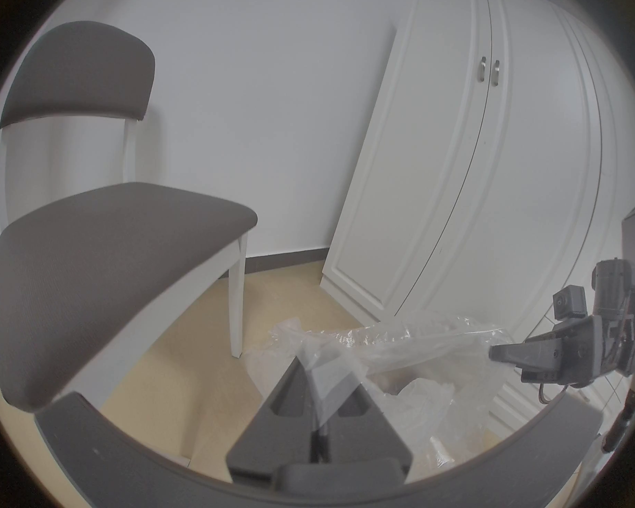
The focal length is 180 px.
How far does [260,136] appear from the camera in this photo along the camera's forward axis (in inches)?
22.23

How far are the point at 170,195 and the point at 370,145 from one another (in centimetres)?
65.5

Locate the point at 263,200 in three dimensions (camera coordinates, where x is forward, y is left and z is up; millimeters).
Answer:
(720, 229, 224)

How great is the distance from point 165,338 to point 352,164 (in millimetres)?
1134

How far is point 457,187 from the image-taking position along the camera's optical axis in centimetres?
41.8

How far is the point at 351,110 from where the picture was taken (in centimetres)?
71.4

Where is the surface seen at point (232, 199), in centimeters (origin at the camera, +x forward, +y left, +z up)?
(62.9, 32.6, 20.9)

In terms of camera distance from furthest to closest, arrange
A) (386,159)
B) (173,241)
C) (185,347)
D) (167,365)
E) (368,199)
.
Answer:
1. (368,199)
2. (386,159)
3. (185,347)
4. (167,365)
5. (173,241)

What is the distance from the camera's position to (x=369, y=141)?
60.1cm

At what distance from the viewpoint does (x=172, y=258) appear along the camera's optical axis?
0.425ft

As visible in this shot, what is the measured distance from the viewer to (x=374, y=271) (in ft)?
2.200

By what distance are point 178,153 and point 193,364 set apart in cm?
63.7

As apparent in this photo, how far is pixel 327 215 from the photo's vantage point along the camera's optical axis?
1025mm

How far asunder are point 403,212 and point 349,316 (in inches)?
19.59

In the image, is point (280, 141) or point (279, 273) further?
point (279, 273)

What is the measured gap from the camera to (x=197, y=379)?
14.29 inches

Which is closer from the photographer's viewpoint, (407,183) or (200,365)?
(200,365)

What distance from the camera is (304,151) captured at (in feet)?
2.334

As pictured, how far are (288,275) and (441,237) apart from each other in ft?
2.337

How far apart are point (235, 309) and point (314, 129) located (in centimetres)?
74.6

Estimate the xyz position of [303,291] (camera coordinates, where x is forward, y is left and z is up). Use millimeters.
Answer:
(846, 66, -179)

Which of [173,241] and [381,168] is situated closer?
[173,241]

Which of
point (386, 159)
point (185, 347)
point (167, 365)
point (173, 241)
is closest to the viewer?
point (173, 241)
